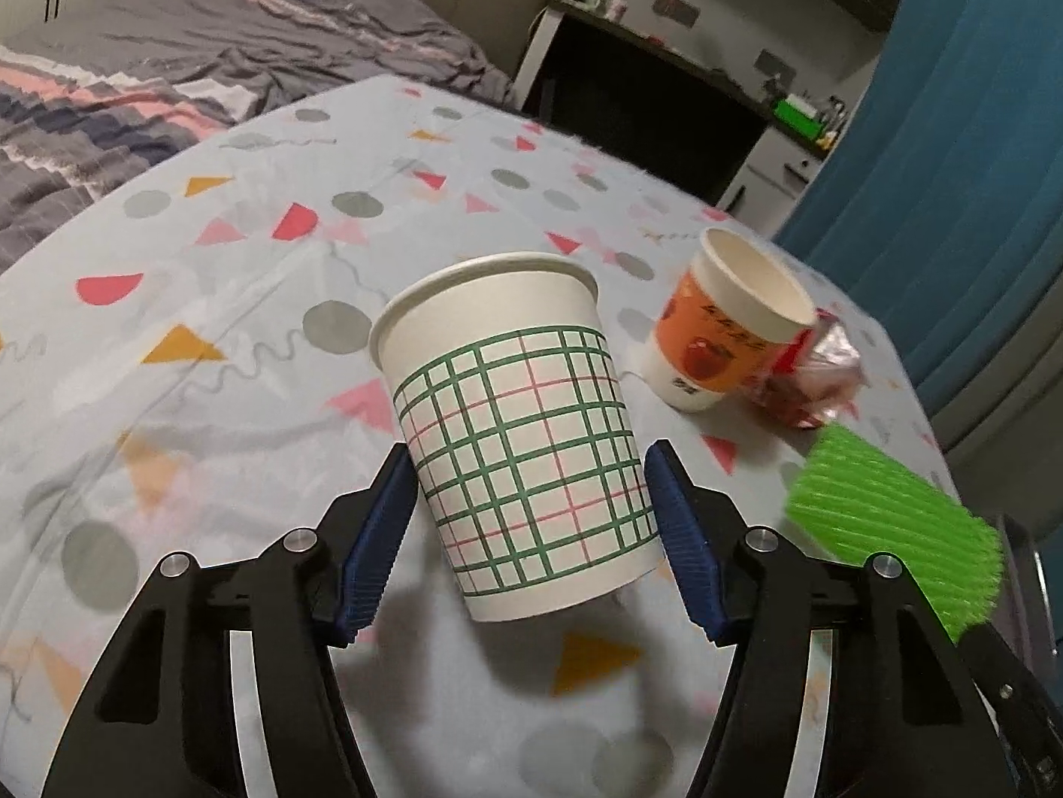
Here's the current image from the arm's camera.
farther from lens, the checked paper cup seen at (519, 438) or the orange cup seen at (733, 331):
The orange cup.
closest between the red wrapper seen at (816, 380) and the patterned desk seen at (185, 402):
The patterned desk.
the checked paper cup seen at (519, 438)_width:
5.1 centimetres.
